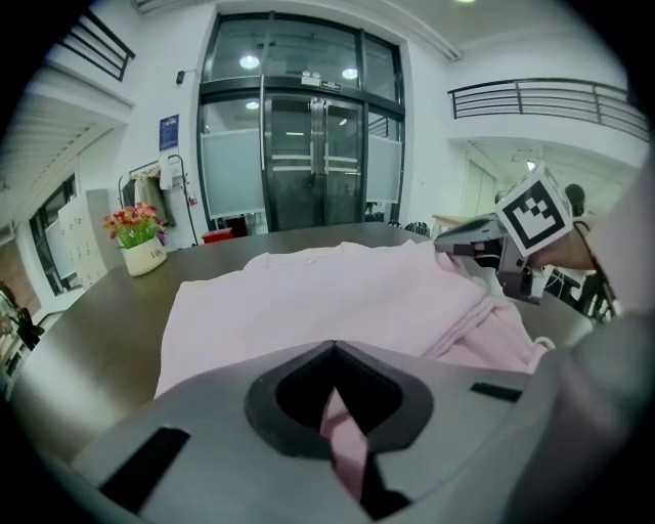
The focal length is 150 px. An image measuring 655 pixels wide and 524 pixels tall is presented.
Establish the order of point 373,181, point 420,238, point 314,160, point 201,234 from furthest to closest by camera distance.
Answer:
point 373,181
point 314,160
point 201,234
point 420,238

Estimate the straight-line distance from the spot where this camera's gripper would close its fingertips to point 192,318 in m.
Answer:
0.178

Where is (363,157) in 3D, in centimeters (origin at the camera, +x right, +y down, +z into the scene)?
(56.8, -182.3, 230.1)

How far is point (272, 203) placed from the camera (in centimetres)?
217.1

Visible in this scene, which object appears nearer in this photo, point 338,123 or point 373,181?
point 338,123

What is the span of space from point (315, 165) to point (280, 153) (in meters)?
0.552

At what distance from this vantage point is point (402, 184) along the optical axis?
2.739 m

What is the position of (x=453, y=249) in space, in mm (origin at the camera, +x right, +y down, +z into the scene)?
(182, -22, 193)

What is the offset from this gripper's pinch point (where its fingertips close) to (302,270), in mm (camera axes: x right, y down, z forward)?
(-54, -42, 141)

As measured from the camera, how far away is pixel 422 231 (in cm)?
263.2

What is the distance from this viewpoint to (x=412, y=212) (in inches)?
111.02

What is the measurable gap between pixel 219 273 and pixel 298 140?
2470 millimetres

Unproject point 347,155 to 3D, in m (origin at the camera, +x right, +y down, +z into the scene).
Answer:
(0.279, -1.791, 2.228)

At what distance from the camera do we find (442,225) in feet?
3.612

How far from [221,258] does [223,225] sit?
91.61 inches

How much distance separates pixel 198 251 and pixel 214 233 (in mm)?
1562

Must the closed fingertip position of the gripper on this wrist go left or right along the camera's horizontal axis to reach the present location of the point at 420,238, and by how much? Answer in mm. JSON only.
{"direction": "right", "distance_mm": 286}

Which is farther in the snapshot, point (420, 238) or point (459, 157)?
point (459, 157)

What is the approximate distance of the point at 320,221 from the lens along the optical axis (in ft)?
8.436

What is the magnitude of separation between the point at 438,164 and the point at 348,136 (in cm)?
201.9

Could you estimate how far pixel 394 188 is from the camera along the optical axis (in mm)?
2833

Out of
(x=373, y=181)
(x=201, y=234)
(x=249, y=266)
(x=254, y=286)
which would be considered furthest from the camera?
(x=373, y=181)

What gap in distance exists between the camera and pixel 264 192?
6.626 ft

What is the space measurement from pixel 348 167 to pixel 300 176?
0.826 m

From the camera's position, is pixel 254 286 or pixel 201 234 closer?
pixel 254 286

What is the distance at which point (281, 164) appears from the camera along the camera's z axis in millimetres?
1978
